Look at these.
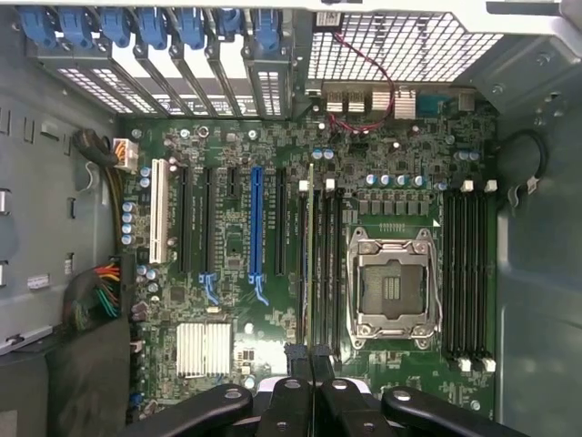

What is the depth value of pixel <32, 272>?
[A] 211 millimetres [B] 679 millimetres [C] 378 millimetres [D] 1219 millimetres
A
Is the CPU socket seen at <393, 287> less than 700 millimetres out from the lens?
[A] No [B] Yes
B
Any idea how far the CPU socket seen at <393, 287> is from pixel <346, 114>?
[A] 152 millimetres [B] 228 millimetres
A
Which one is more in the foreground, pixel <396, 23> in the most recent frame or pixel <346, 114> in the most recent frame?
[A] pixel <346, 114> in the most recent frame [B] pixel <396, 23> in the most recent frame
B
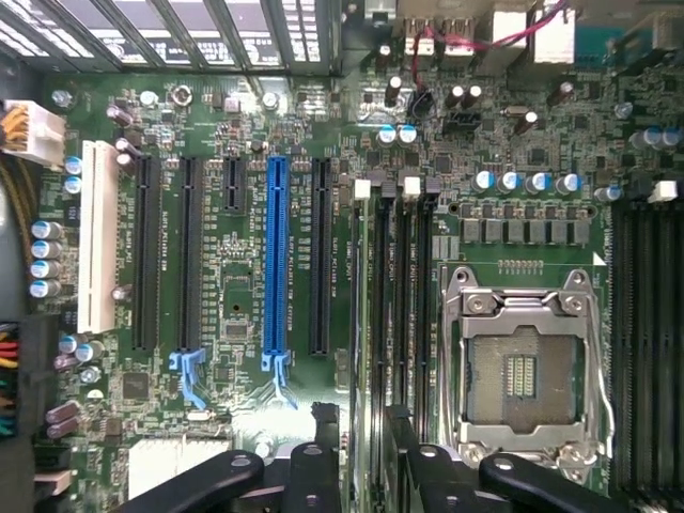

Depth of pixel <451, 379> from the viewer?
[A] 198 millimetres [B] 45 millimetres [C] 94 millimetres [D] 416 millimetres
A
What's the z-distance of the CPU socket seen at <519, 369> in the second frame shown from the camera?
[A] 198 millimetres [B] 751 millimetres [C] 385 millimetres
A
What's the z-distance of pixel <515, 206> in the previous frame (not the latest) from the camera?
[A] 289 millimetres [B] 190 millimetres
A
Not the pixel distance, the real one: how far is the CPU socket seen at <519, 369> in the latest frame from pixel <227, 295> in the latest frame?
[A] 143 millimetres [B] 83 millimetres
A
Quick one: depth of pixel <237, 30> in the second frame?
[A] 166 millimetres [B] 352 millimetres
A
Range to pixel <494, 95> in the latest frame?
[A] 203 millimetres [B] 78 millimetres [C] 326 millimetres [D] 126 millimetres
A
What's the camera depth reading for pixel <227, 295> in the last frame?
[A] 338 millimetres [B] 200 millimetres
B
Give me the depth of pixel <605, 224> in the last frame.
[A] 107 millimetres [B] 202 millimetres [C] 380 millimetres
B
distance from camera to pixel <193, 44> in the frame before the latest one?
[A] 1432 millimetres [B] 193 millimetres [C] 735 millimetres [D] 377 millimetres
B
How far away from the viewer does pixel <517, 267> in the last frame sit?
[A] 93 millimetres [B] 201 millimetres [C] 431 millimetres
B
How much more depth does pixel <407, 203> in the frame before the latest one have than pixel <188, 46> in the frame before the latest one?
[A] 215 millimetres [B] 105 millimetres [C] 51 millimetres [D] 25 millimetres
B
